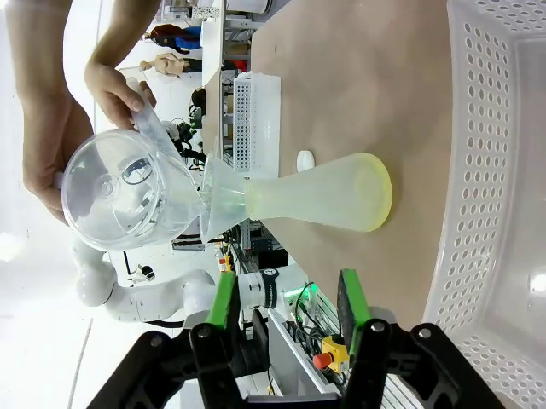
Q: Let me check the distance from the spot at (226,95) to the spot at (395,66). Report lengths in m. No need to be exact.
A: Approx. 1.94 m.
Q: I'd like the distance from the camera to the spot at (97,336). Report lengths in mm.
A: Approx. 3242 mm.
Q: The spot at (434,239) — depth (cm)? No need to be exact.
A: Approx. 30 cm.
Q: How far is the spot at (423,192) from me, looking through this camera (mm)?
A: Approx. 311 mm.
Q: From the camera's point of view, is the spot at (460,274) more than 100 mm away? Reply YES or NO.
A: YES.
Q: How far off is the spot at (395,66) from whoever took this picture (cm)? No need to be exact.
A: Approx. 33 cm.
